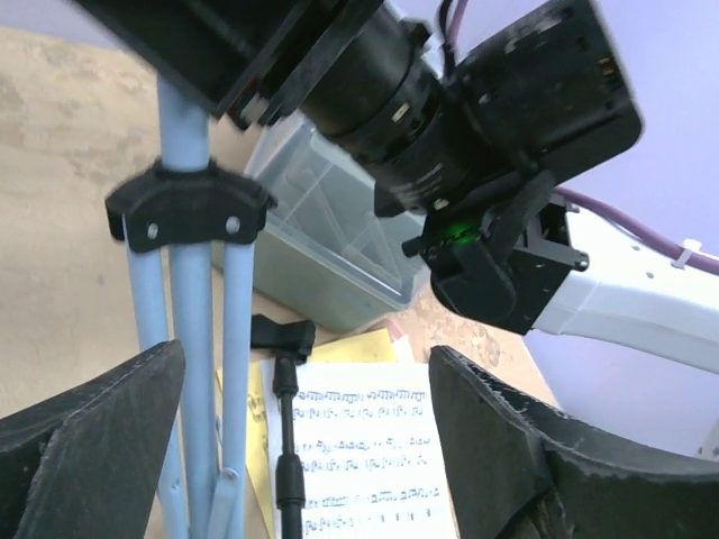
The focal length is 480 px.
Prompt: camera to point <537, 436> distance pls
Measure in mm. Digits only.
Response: 80

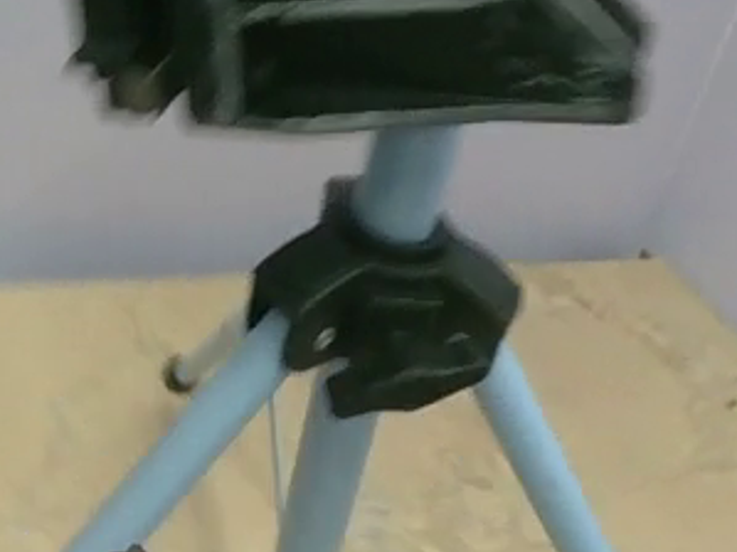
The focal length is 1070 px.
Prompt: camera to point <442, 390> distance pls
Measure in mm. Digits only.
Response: 245

